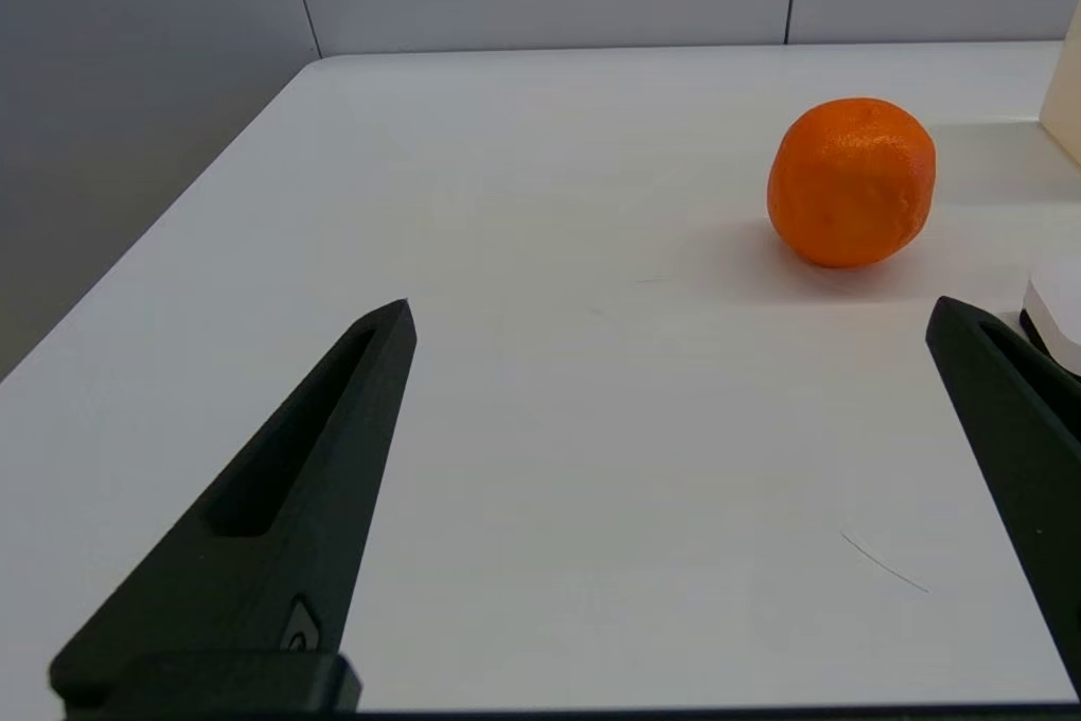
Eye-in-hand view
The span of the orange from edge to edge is 7.1 cm.
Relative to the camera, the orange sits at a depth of 29.0 cm.
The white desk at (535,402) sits 27.4 cm from the camera.
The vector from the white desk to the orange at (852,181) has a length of 16.2 cm.
